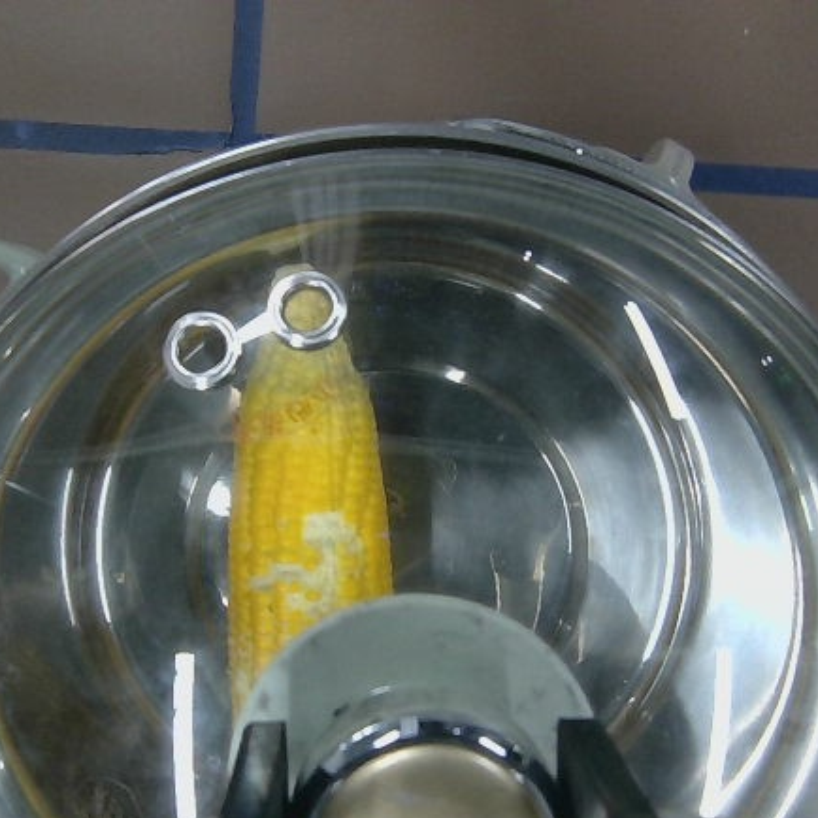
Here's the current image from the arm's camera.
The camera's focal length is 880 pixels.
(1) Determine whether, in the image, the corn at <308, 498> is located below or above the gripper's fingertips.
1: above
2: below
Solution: 1
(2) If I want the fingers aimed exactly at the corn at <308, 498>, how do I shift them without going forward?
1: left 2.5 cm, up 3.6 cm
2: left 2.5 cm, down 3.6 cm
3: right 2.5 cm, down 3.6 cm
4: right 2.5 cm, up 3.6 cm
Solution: 1
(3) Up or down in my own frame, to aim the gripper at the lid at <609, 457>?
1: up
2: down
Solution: 1
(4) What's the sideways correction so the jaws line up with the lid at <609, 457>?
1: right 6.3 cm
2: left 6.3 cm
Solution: 1
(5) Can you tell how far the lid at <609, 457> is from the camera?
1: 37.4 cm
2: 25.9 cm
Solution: 2
